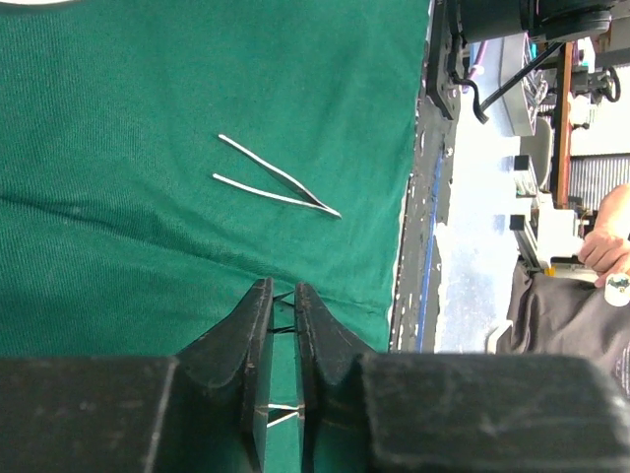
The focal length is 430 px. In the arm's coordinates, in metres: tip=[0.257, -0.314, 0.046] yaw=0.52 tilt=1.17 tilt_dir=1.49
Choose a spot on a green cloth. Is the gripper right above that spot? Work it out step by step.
Green cloth: pixel (66, 243)
Going straight down, the gripper lands at: (218, 284)
Error right in the image ≈ -0.060 m
Error up in the image ≈ 0.017 m
Image right, in the arm's axes = (cos(yaw), sin(yaw)) = (cos(0.52), sin(0.52)) = (0.868, 0.497)
Image up, in the arm's axes = (-sin(yaw), cos(yaw)) = (-0.497, 0.868)
Move = error right * image right + error up * image up = -0.060 * (0.868, 0.497) + 0.017 * (-0.497, 0.868) = (-0.061, -0.015) m
New position = tip + move = (0.257, -0.314) + (-0.061, -0.015) = (0.196, -0.329) m
Length of the move = sqrt((-0.061)^2 + (-0.015)^2) = 0.063 m
Lined up (within 0.02 m)? 0.063 >= 0.02, so no
